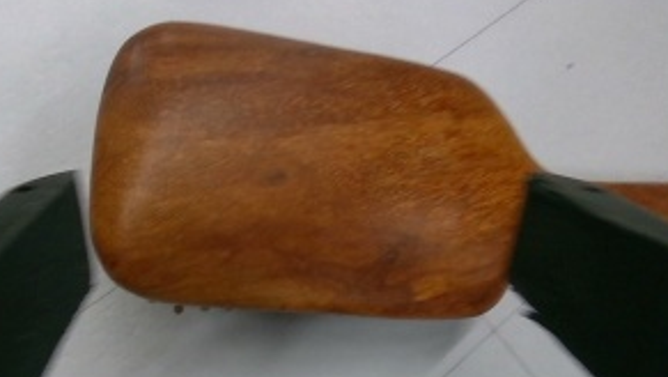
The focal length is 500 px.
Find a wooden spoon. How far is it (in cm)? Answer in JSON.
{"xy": [313, 168], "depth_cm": 13.6}
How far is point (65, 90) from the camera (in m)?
0.188
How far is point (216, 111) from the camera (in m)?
0.133
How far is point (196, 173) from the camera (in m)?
0.128
